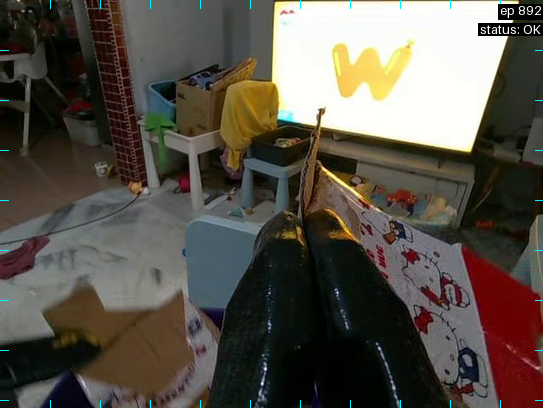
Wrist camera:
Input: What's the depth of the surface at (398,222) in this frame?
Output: Around 0.174 m
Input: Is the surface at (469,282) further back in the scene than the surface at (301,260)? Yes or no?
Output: Yes
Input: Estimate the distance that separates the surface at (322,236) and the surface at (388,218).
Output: Around 0.104 m
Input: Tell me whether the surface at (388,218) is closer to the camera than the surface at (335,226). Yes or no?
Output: No
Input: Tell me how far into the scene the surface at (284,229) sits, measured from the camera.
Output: Around 0.077 m
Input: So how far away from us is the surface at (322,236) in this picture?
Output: Around 0.077 m
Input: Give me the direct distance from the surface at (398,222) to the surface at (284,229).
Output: Around 0.115 m
